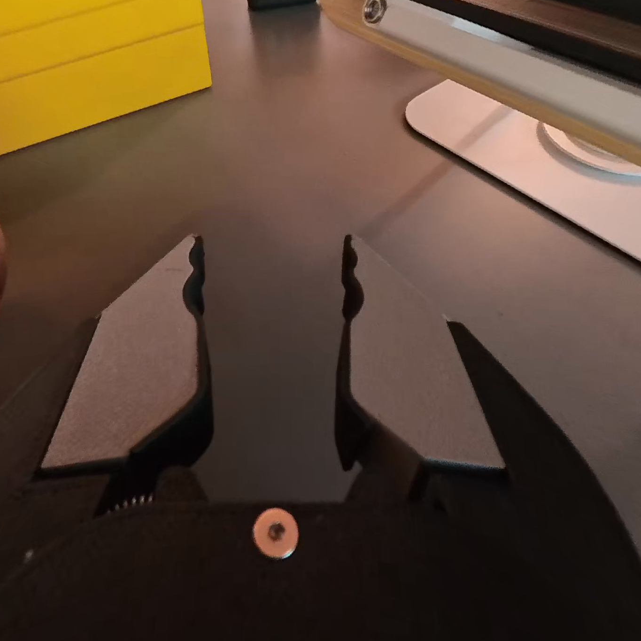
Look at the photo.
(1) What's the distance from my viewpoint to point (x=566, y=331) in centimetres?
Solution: 19.6 centimetres.
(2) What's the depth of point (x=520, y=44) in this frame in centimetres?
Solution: 14.9 centimetres.
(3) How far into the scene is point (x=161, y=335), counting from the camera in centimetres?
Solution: 8.4 centimetres.
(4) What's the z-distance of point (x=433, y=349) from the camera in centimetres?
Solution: 8.9 centimetres.
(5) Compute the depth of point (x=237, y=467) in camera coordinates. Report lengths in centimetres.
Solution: 16.3 centimetres.
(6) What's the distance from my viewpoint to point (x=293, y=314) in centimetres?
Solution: 19.6 centimetres.
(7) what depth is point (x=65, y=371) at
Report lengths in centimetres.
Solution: 7.3 centimetres.
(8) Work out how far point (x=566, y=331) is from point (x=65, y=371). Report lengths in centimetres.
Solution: 20.5 centimetres.
